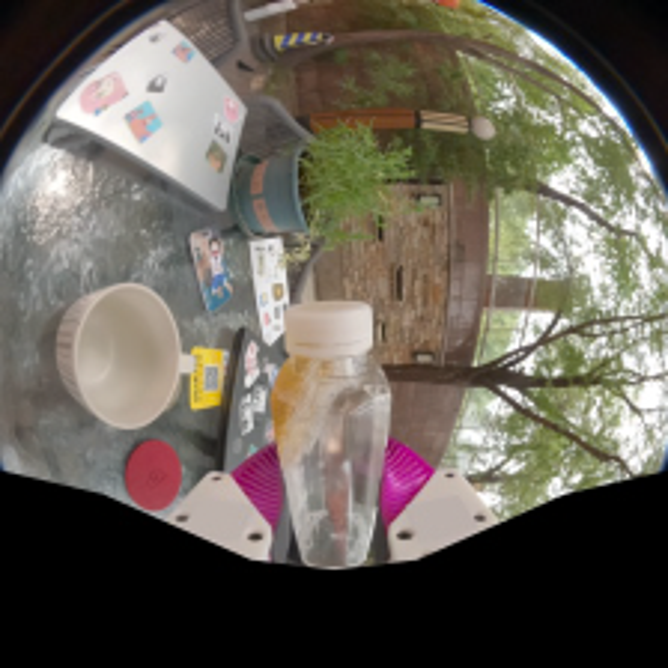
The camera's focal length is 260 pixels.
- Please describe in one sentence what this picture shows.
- A gripper with magenta pads holds a clear bottle with a white cap above an outdoor table bearing a sticker-covered laptop, a potted plant, a bowl-like cup and other small items, with trees and a stone wall in the background.
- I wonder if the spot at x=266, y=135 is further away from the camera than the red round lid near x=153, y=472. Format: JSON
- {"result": true}
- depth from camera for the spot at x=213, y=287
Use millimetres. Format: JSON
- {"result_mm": 338}
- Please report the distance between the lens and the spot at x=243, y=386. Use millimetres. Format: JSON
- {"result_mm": 404}
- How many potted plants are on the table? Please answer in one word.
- One
